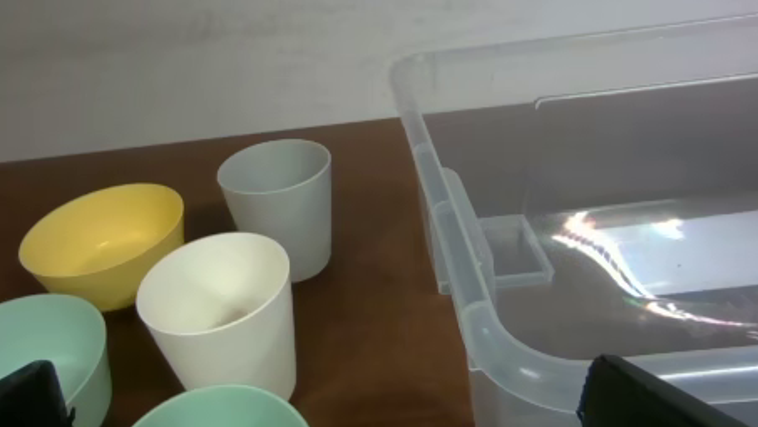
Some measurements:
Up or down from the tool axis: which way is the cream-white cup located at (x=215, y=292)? down
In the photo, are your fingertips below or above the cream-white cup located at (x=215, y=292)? below
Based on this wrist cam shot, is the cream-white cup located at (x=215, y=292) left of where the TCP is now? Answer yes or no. yes
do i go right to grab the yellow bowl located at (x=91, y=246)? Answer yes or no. no
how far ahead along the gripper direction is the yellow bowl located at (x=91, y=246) 0.309 m
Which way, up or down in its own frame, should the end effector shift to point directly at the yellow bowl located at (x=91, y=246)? down
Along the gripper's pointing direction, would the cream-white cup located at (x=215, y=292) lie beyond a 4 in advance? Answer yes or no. yes
